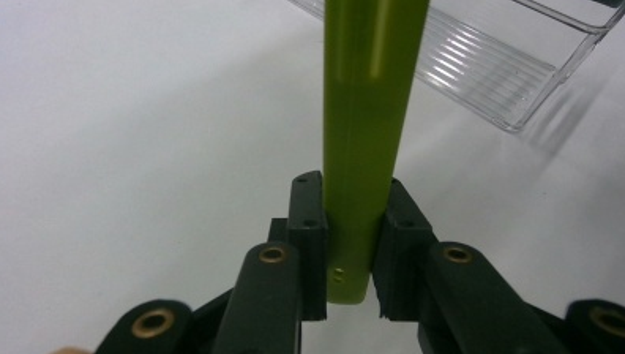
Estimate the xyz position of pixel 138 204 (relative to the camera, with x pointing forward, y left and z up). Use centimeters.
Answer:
(17.8, 9.1, -1.4)

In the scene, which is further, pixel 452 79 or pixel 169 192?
pixel 452 79

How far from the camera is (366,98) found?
0.210 feet

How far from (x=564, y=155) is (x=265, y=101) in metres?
0.20

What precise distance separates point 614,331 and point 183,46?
27.6 cm

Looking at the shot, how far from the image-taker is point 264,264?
6.9 centimetres

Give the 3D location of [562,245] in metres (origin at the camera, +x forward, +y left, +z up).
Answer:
(0.185, -0.137, -0.038)

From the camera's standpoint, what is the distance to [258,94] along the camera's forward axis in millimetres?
233

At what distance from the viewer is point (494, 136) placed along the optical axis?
0.23 meters

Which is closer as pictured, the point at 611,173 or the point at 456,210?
the point at 456,210

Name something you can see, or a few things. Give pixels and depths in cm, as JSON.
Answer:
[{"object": "thin green case", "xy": [368, 106], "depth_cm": 6.5}]

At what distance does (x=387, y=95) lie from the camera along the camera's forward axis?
0.207ft

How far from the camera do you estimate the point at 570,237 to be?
0.617 feet

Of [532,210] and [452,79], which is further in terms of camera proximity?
[452,79]

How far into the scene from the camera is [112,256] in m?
0.16

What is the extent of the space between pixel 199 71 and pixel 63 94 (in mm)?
85

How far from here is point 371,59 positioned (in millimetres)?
59

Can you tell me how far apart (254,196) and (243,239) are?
0.03 m
